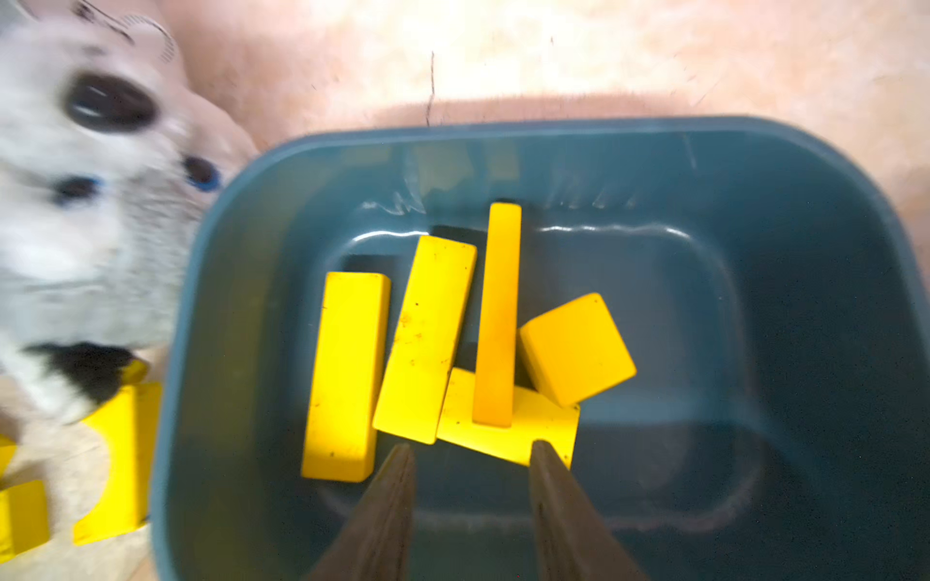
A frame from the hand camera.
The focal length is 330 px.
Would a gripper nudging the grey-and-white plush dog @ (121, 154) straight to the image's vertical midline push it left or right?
Right.
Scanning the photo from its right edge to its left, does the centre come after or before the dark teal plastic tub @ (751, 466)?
After.
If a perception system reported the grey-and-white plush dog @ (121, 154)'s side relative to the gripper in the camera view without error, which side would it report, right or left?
Left.
